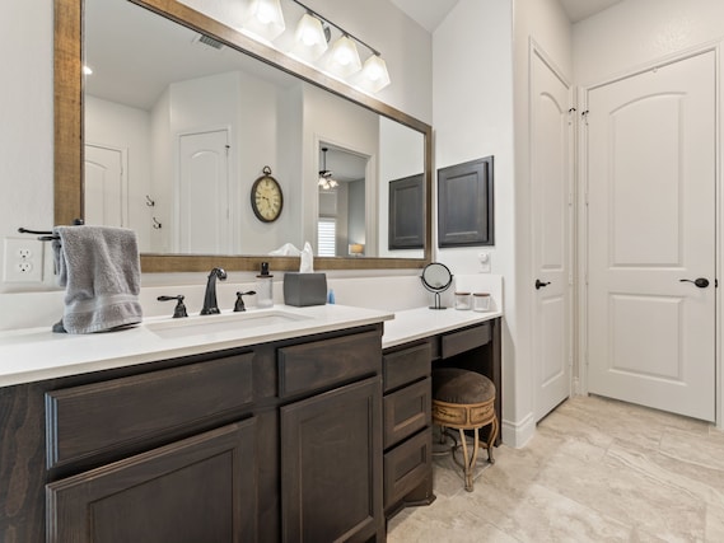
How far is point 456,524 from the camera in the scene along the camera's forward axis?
1441mm

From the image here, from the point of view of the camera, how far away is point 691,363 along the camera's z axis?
2.33 meters

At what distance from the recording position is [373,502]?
121cm

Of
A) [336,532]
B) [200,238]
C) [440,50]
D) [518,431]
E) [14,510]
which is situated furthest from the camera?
[440,50]

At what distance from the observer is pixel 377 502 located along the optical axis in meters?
1.22

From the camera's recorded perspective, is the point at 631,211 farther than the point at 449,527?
Yes

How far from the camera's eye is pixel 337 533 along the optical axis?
3.61 ft

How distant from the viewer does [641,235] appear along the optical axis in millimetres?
2517

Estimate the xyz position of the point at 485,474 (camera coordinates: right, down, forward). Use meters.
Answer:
(0.63, 1.04, 1.78)

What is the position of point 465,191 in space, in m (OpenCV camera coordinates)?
(0.67, -0.52, 2.27)

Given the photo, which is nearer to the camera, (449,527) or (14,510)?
(14,510)

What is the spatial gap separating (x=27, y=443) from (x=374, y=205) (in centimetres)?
182

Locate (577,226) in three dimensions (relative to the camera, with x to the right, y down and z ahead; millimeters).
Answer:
(1729, -359, 2796)

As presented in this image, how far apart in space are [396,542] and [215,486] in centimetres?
88

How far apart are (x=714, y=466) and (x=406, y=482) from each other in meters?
1.71

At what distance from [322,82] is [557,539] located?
2283 millimetres

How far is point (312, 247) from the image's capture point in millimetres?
1797

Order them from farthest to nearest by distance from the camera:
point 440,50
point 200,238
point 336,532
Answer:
point 440,50
point 200,238
point 336,532

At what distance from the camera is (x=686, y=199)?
2.34 metres

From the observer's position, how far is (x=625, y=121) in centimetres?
258

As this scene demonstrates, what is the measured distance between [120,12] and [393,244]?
5.39 feet

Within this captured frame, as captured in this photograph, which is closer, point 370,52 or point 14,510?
point 14,510

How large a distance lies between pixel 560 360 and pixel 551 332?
30 cm
